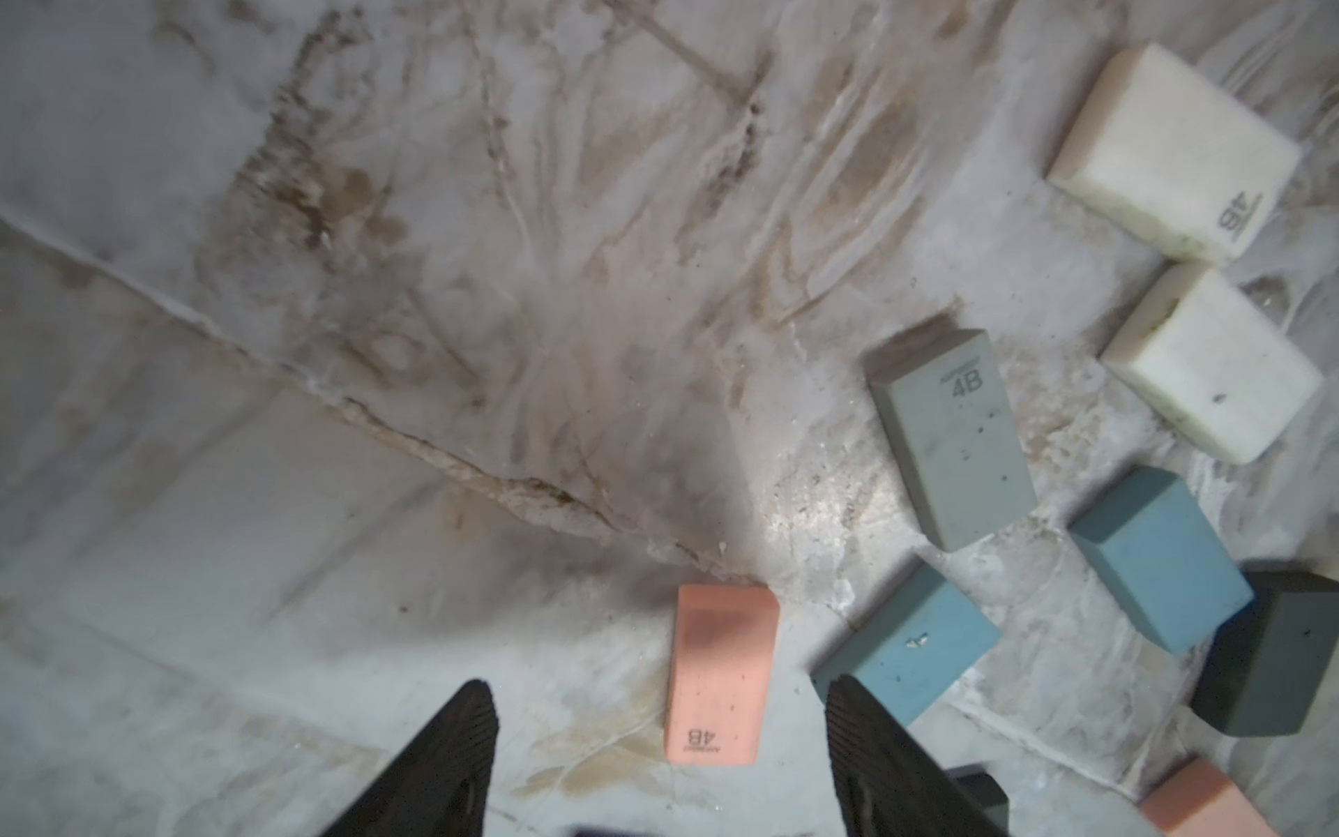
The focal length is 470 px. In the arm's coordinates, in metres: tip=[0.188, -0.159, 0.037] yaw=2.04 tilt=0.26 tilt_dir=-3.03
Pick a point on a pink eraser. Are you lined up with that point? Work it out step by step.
Pink eraser: at (722, 674)
Going straight down, the gripper lands at: (652, 611)
Error right in the picture ≈ 0.017 m
Error up in the picture ≈ -0.011 m
Picture right, in the arm's axes = (cos(yaw), sin(yaw)) = (cos(2.04), sin(2.04)) = (-0.452, 0.892)
Picture up, in the arm's axes = (-sin(yaw), cos(yaw)) = (-0.892, -0.452)
Move = error right * picture right + error up * picture up = 0.017 * (-0.452, 0.892) + (-0.011) * (-0.892, -0.452) = (0.002, 0.020) m
Goal = tip + move = (0.188, -0.159) + (0.002, 0.020) = (0.190, -0.139) m
Length of the move = sqrt(0.002^2 + 0.020^2) = 0.02010 m
Lined up (within 0.02 m)? 0.02010 >= 0.02, so no
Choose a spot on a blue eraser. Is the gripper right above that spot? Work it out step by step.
Blue eraser: at (905, 652)
Going straight down, the gripper lands at: (652, 611)
Error right in the picture ≈ 0.063 m
Error up in the picture ≈ -0.008 m
Picture right, in the arm's axes = (cos(yaw), sin(yaw)) = (cos(2.04), sin(2.04)) = (-0.452, 0.892)
Picture up, in the arm's axes = (-sin(yaw), cos(yaw)) = (-0.892, -0.452)
Move = error right * picture right + error up * picture up = 0.063 * (-0.452, 0.892) + (-0.008) * (-0.892, -0.452) = (-0.021, 0.060) m
Goal = tip + move = (0.188, -0.159) + (-0.021, 0.060) = (0.167, -0.099) m
Length of the move = sqrt((-0.021)^2 + 0.060^2) = 0.064 m
Lined up (within 0.02 m)? 0.064 >= 0.02, so no
